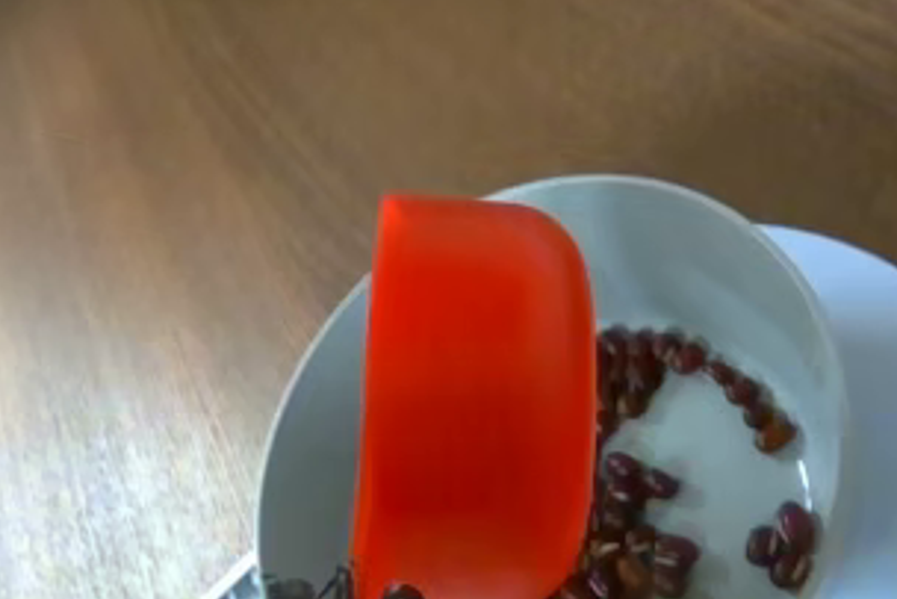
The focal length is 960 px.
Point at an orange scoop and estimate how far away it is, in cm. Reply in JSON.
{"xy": [479, 326], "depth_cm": 11.0}
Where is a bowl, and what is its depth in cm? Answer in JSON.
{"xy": [688, 272], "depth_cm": 20.0}
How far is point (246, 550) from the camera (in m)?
0.319
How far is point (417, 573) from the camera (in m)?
0.108
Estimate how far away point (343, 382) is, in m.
0.222
